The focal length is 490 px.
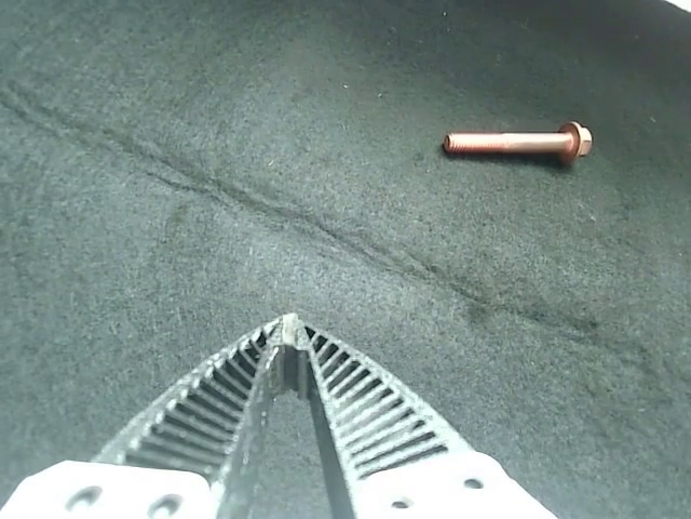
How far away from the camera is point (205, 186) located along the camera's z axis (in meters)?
0.190

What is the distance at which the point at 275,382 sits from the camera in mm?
116

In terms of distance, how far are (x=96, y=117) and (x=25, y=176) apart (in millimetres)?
35

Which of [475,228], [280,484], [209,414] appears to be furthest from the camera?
[475,228]

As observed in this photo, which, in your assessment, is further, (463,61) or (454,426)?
(463,61)

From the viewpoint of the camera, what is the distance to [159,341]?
16.2 centimetres

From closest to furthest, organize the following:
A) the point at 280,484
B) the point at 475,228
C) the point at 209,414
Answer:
the point at 209,414
the point at 280,484
the point at 475,228

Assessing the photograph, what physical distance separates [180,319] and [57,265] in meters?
0.044

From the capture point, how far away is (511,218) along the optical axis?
220mm

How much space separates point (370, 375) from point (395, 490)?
2.9 cm

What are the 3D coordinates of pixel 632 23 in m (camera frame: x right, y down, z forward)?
(0.187, -0.144, 0.309)

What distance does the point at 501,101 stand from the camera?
0.250m

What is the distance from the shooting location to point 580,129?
231 millimetres

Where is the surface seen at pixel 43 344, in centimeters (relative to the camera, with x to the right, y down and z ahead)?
(-9.1, 2.9, 15.4)

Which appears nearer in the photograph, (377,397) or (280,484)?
(377,397)

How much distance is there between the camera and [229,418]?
9.3cm

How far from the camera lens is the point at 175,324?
0.166m

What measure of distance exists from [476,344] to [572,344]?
0.044 m

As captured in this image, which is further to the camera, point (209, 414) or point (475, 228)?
point (475, 228)

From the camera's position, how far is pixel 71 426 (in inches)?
5.77

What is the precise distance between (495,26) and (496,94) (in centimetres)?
4.9

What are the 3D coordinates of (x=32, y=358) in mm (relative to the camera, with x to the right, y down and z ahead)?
(-93, 33, 152)

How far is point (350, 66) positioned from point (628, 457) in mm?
203
